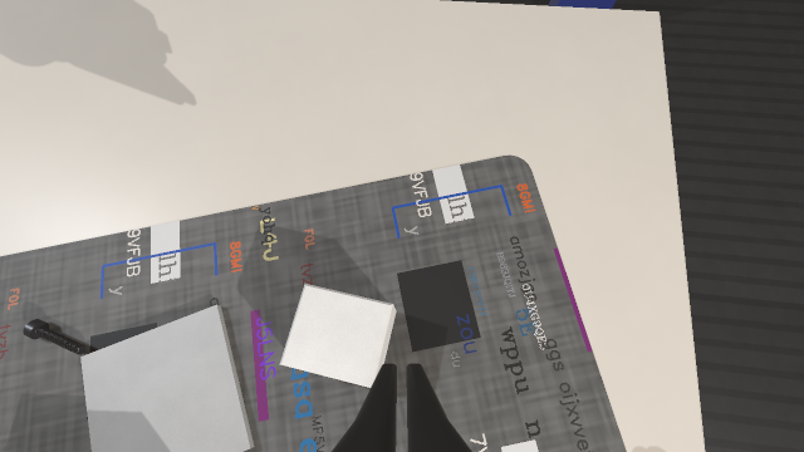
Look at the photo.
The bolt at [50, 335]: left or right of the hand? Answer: left
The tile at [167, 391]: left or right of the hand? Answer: left
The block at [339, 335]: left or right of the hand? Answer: left
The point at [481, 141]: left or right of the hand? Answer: right
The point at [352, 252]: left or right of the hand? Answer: left
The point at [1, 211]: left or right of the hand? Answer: left
